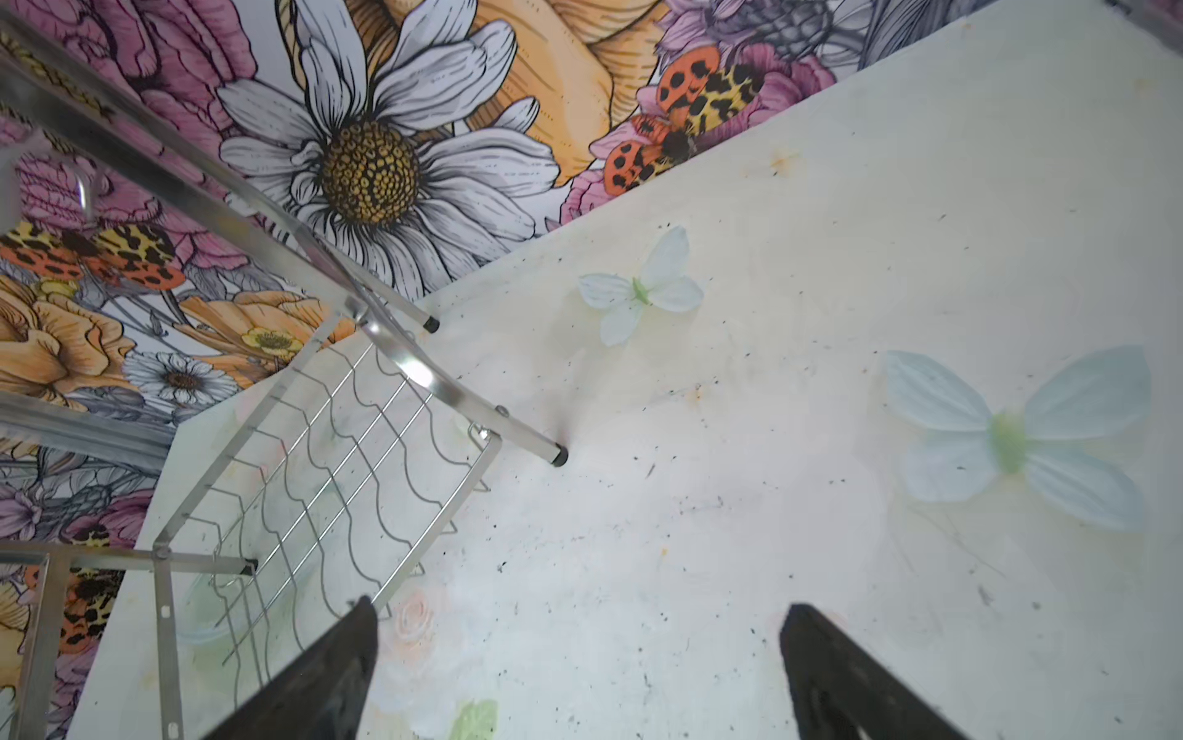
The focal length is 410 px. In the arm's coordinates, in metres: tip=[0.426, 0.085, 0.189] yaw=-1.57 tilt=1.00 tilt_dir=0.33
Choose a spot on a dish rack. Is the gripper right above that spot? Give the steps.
Dish rack: pixel (347, 471)
Spot straight below the gripper: (716, 616)
Error right in the image ≈ -0.358 m
Error up in the image ≈ 0.128 m
Image right, in the arm's axes = (cos(yaw), sin(yaw)) = (cos(-1.57), sin(-1.57)) = (0.001, -1.000)
Image up, in the arm's axes = (-sin(yaw), cos(yaw)) = (1.000, 0.001)
Move = error right × image right + error up × image up = -0.358 × (0.001, -1.000) + 0.128 × (1.000, 0.001) = (0.128, 0.358) m
Target = tip + move = (0.426, 0.085) + (0.128, 0.358) = (0.554, 0.443) m
Length of the move = √(0.128² + 0.358²) = 0.380 m
Lined up (within 0.02 m)? 0.380 ≥ 0.02, so no
